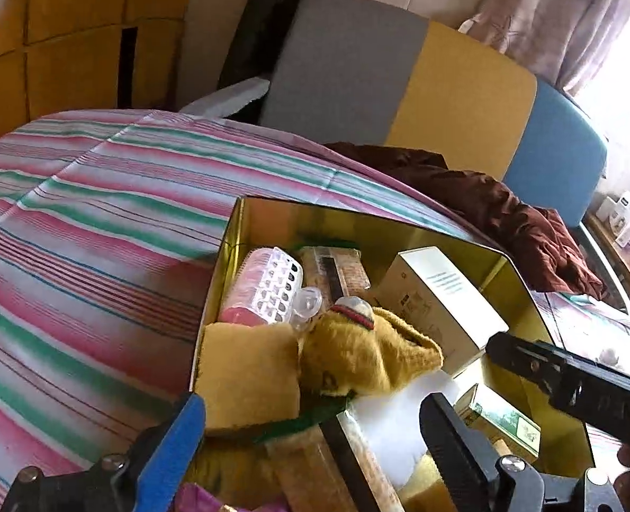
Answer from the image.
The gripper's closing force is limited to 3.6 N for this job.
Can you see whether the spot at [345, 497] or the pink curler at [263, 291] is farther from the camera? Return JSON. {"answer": "pink curler"}
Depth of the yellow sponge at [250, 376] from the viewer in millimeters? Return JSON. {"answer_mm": 157}
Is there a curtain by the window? Yes, there is.
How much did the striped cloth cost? Can't tell from the photo.
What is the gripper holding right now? The gripper doesn't appear to be holding anything.
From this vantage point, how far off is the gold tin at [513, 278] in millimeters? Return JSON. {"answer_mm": 287}
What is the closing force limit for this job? The closing force limit is 3.6 N.
